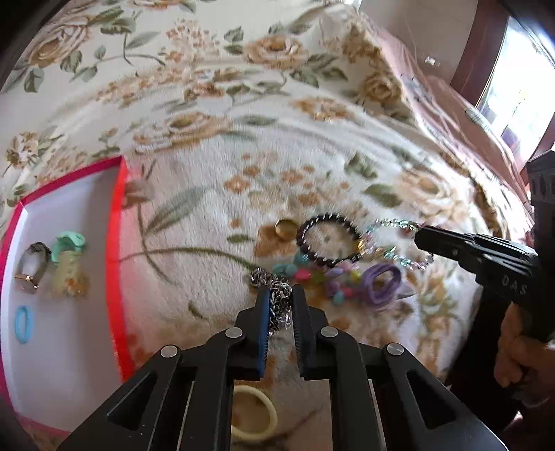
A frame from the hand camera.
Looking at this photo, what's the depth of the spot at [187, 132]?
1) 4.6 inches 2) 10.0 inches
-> 2
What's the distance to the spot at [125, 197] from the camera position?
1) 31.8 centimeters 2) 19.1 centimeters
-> 2
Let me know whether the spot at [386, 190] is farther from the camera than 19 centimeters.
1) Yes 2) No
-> 1
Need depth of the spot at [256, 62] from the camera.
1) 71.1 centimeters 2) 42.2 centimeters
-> 2
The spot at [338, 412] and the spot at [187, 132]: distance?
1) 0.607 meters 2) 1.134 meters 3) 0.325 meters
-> 3
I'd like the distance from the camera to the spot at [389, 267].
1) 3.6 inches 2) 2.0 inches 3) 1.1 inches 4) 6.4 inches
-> 4
